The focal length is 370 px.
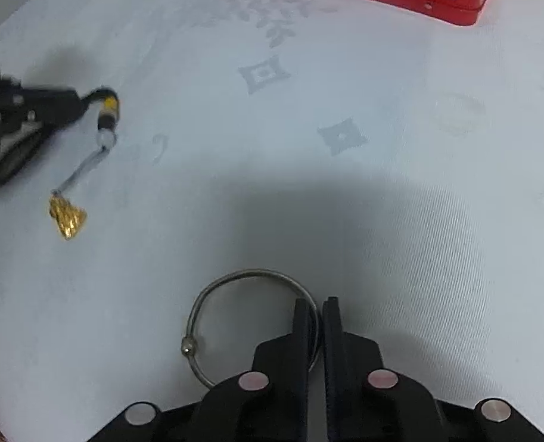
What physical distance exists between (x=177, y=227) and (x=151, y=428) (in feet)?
0.31

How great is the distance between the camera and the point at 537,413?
89mm

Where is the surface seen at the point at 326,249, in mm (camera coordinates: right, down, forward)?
(20, 11, 135)

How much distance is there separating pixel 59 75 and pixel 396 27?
0.834 ft

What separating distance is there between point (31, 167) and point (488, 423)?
24.7 cm

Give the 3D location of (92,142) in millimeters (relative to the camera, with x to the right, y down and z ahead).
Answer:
(-104, -44, 189)

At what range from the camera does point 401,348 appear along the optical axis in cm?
11.2

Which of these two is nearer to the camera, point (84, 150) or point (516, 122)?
point (516, 122)

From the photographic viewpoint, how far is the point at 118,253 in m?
0.15

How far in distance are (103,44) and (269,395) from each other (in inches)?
11.20

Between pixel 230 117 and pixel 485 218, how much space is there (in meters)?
0.13

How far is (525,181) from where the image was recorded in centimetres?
13.3

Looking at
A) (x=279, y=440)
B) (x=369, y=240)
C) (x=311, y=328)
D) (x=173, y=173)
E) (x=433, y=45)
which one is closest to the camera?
(x=279, y=440)

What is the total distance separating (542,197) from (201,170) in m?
0.15

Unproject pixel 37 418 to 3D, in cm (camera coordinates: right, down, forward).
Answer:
(-10.5, 8.5, 11.8)

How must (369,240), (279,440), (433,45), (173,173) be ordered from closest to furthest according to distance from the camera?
(279,440) < (369,240) < (173,173) < (433,45)

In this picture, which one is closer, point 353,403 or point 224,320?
point 353,403

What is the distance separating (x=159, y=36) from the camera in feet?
0.77

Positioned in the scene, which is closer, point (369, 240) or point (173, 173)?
point (369, 240)

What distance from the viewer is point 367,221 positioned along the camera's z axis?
0.14m

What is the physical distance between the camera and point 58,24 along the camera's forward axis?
12.12 inches

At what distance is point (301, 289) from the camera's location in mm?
127

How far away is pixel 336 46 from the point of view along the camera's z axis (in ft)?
0.64
